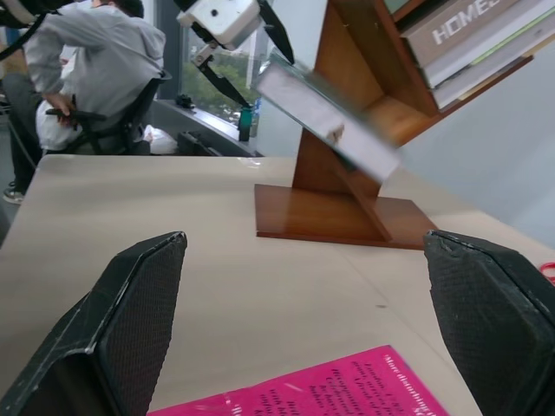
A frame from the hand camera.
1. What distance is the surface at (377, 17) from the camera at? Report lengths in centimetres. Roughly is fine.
35 cm.
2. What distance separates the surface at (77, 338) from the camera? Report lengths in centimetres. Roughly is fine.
6 cm.
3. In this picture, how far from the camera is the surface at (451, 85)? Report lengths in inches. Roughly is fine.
15 in.
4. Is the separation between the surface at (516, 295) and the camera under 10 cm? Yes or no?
Yes.
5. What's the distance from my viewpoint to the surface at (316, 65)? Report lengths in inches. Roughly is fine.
20 in.
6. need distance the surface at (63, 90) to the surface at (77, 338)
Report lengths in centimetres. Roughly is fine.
139 cm.
